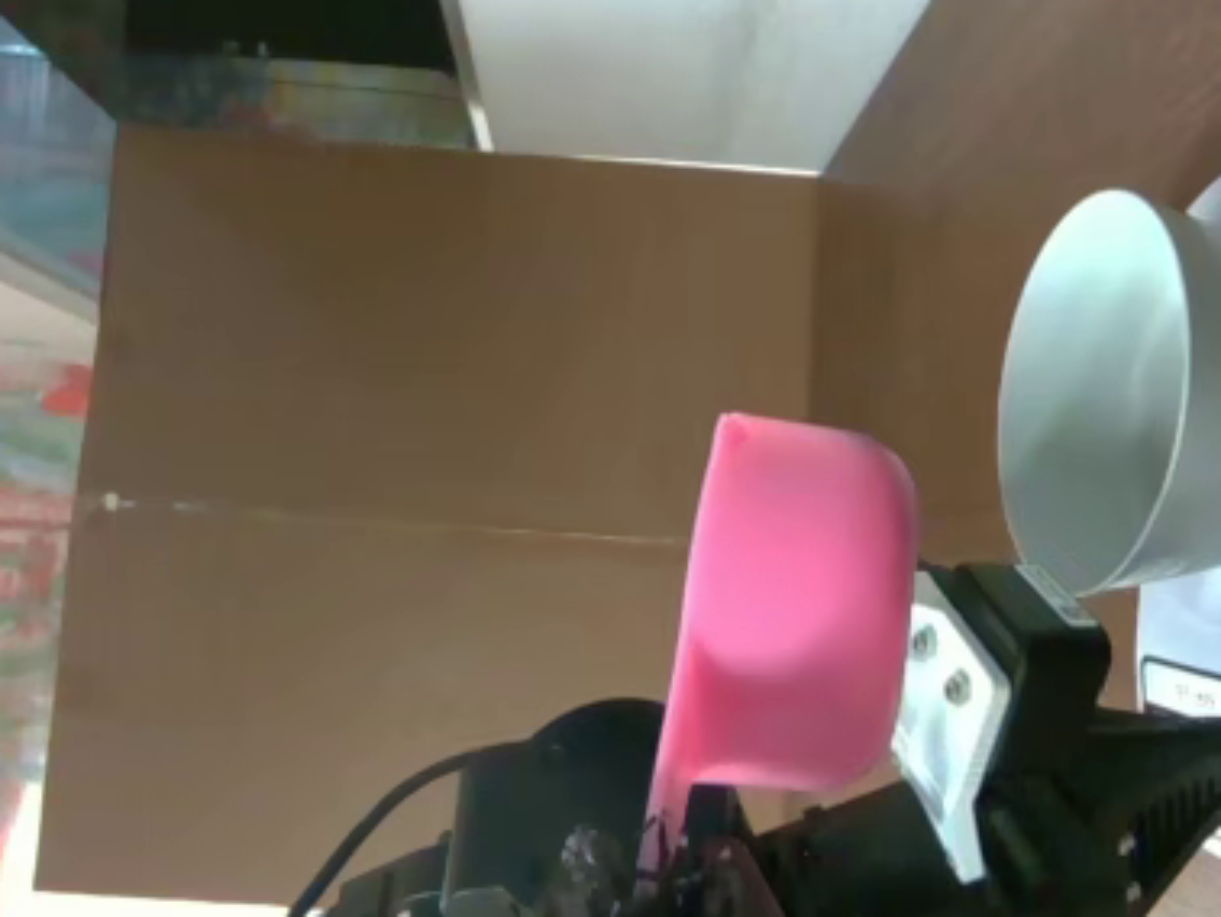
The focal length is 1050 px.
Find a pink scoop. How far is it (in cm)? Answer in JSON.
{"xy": [786, 689], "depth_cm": 10.7}
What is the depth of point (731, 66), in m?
0.911
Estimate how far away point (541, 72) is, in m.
0.953
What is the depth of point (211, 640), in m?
1.095
